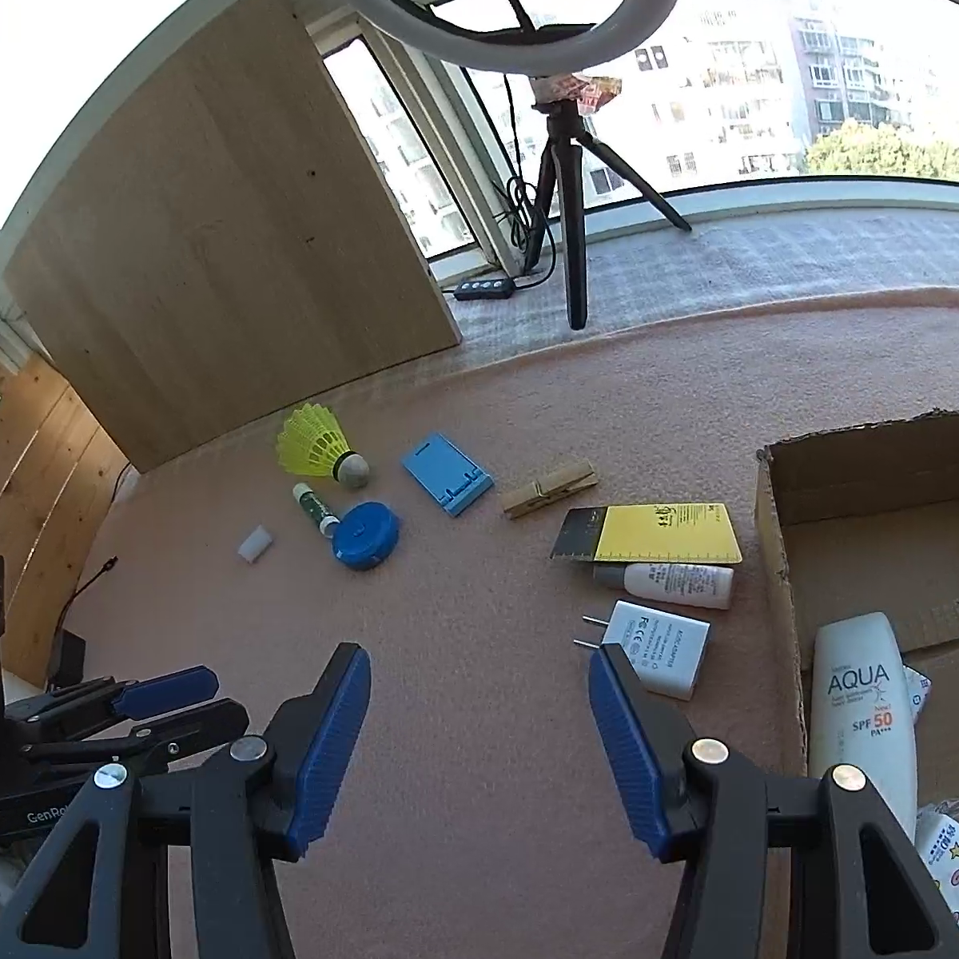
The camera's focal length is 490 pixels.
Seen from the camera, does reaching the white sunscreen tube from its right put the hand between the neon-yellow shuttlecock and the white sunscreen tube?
no
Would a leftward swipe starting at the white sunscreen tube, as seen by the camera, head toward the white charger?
yes
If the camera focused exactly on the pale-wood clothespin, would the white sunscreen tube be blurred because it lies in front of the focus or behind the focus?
in front of the focus
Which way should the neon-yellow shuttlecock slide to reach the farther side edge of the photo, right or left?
right
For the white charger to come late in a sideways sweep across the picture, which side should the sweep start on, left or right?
left
